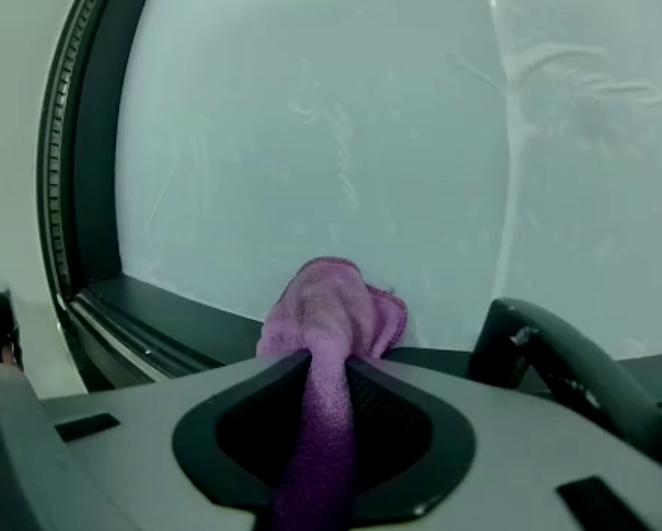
**i need the depth for pixel (530, 187)
I need it in inches. Just the number.**
3.9

**Which of these is closer to the viewer: the purple cloth at pixel (324, 326) or pixel (276, 183)?**
purple cloth at pixel (324, 326)

**Camera-to-pixel (234, 107) range, in inches? Just the number.**
5.6

**Give the depth of pixel (380, 264) relative to the camera. I need it in inches. Just the number.**
5.5

